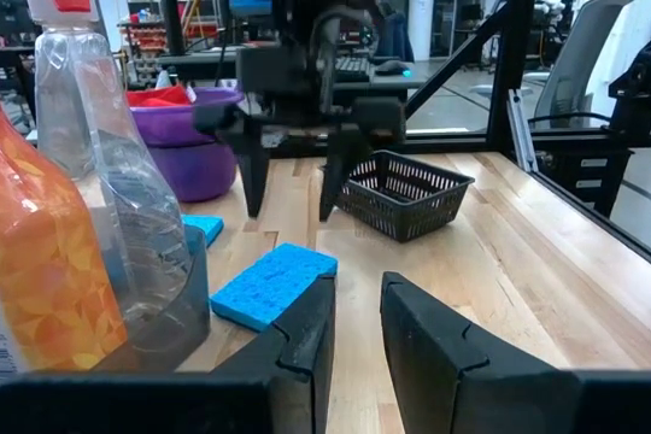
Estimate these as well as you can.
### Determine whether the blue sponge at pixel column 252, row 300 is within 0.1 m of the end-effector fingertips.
No

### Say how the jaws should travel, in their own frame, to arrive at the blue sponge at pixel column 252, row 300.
Left by 0.068 m / down by 0.111 m / forward by 0.174 m

